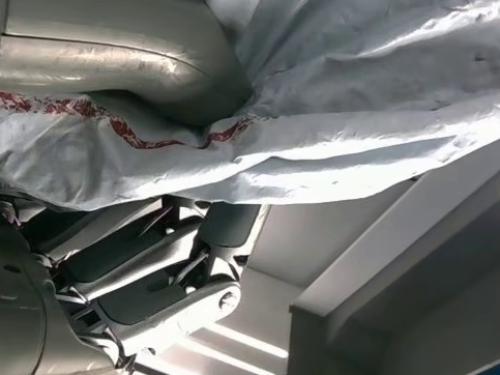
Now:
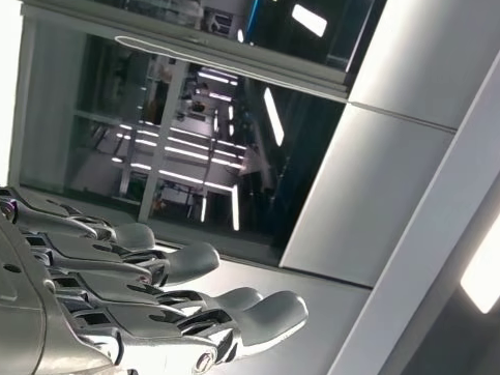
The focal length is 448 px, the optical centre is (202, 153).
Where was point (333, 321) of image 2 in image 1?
[369, 201]
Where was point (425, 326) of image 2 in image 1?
[460, 223]
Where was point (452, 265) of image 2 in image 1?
out of view
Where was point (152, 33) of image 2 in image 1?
out of view
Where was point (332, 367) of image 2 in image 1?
[356, 240]
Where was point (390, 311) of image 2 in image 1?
[429, 202]
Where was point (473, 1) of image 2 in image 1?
out of view
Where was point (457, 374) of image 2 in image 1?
[476, 270]
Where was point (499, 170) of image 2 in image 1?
out of view
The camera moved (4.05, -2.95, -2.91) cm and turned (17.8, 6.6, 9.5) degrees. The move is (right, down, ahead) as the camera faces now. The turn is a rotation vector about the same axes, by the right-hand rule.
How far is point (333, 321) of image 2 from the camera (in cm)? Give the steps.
In image 1: (369, 201)
Lens distortion: small
With the camera's turn undone = (369, 201) rotated by (-17.8, -6.6, -9.5) degrees = (340, 320)
Shift in x = 340 - 333 = 7 px, too small to triangulate
Depth by eye ≈ 347.6 cm
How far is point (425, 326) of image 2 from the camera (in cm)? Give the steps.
In image 1: (460, 223)
Lens distortion: small
With the camera's turn undone = (460, 223) rotated by (-17.8, -6.6, -9.5) degrees = (433, 325)
Shift in x = 433 - 425 = 8 px, too small to triangulate
Depth by eye ≈ 327.6 cm
